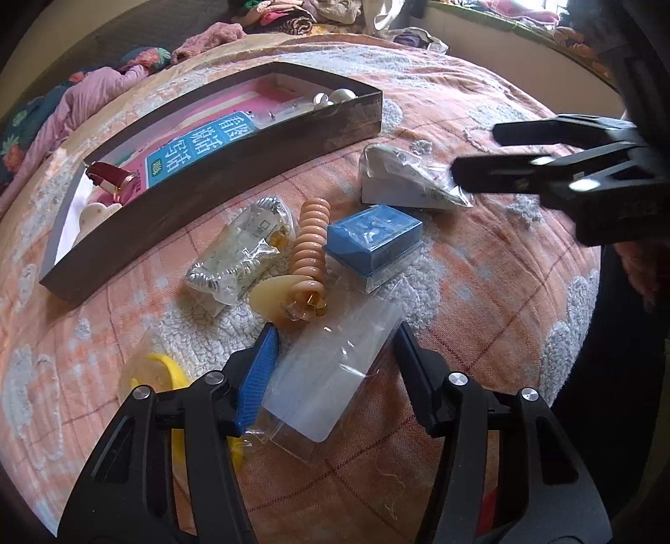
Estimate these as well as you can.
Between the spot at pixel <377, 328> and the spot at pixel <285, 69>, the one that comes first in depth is the spot at pixel <377, 328>.
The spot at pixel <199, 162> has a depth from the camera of 12.9 cm.
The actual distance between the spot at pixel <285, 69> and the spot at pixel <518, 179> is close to 32.1 cm.
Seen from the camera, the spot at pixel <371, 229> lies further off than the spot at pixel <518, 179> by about 4.0 cm.
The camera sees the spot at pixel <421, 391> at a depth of 7.7 cm.
